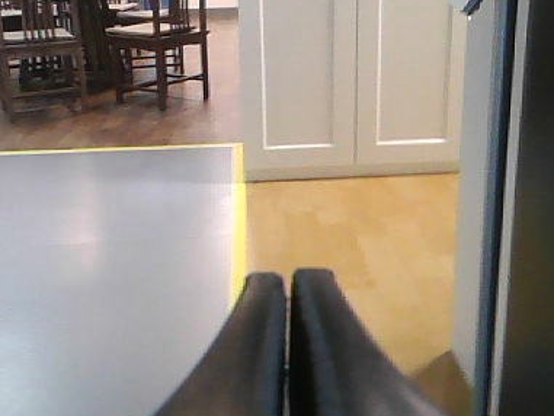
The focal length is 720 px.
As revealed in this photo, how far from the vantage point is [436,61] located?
2851 millimetres

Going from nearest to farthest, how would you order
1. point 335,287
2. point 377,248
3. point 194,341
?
point 335,287 → point 194,341 → point 377,248

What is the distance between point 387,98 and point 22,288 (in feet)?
5.165

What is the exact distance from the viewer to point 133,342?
190.1 centimetres

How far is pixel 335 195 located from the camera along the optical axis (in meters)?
2.810

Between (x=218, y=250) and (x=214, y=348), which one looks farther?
(x=218, y=250)

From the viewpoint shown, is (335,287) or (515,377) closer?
(335,287)

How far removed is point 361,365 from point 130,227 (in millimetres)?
2566

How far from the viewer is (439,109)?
2930 mm

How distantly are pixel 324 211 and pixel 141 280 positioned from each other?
2.538 ft

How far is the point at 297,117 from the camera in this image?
9.698ft

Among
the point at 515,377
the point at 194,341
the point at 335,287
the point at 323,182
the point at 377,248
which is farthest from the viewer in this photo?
the point at 323,182

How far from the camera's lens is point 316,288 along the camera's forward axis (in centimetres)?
10.9

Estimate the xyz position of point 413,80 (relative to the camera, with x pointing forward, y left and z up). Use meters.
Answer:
(2.880, -0.561, 0.521)

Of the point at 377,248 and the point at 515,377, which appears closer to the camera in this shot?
the point at 515,377

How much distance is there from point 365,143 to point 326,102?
0.797 feet

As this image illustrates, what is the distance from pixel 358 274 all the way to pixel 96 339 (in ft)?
2.586

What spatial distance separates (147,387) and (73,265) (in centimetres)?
75.3

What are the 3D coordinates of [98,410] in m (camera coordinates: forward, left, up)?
(1.651, 0.400, -0.452)

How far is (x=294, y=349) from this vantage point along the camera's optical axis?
10.1cm

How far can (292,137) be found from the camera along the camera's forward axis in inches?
117.72

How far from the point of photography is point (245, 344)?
0.302ft

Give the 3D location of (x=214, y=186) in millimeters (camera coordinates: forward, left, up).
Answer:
(2940, 258, 86)
